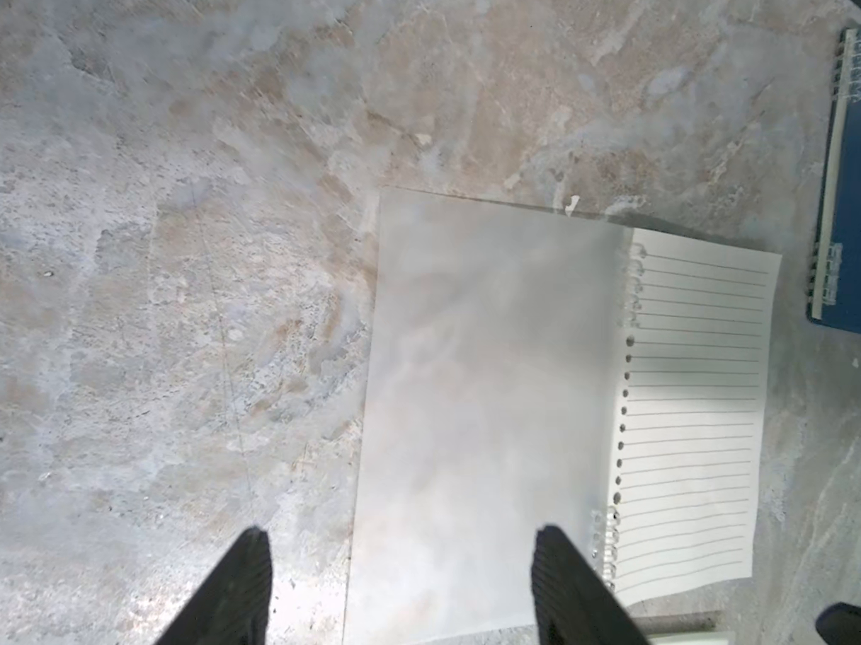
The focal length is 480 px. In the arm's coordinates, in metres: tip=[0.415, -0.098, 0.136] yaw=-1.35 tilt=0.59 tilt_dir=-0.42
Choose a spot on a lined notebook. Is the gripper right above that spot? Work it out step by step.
Lined notebook: pixel (567, 376)
Where the gripper would land: (293, 389)
Gap right in the picture: about 0.152 m
Gap up in the picture: about -0.007 m, ignoring height (the point only appears above the landing spot because of the viewpoint)
Picture right, in the arm's axes = (cos(yaw), sin(yaw)) = (cos(-1.35), sin(-1.35)) = (0.219, -0.976)
Picture up, in the arm's axes = (-sin(yaw), cos(yaw)) = (0.976, 0.219)
Move = gap right * picture right + gap up * picture up = 0.152 * (0.219, -0.976) + (-0.007) * (0.976, 0.219) = (0.026, -0.150) m
New position = tip + move = (0.415, -0.098) + (0.026, -0.150) = (0.441, -0.248) m
Distance to move = sqrt(0.026^2 + (-0.150)^2) = 0.152 m
Lined up (within 0.02 m)? 0.152 >= 0.02, so no
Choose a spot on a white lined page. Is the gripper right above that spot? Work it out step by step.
White lined page: pixel (699, 288)
Where the gripper would land: (293, 389)
Gap right in the picture: about 0.256 m
Gap up in the picture: about 0.039 m
Picture right, in the arm's axes = (cos(yaw), sin(yaw)) = (cos(-1.35), sin(-1.35)) = (0.219, -0.976)
Picture up, in the arm's axes = (-sin(yaw), cos(yaw)) = (0.976, 0.219)
Move = gap right * picture right + gap up * picture up = 0.256 * (0.219, -0.976) + 0.039 * (0.976, 0.219) = (0.094, -0.241) m
New position = tip + move = (0.415, -0.098) + (0.094, -0.241) = (0.509, -0.339) m
Distance to move = sqrt(0.094^2 + (-0.241)^2) = 0.259 m
Lined up (within 0.02 m)? 0.259 >= 0.02, so no
